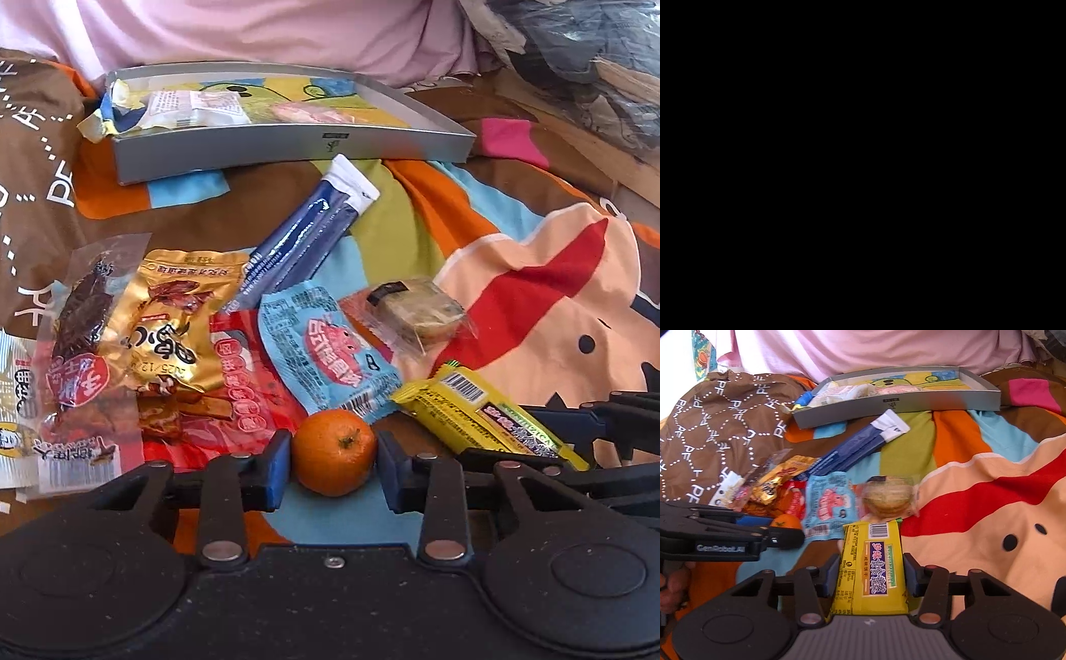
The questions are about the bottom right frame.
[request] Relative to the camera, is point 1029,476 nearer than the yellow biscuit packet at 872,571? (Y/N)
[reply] N
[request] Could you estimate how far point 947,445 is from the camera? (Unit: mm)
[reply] 236 mm
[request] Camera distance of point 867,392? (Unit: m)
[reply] 0.355 m
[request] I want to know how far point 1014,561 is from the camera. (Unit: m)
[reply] 0.107 m
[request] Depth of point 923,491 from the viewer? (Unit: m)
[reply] 0.212 m
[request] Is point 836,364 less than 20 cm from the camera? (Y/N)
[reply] N
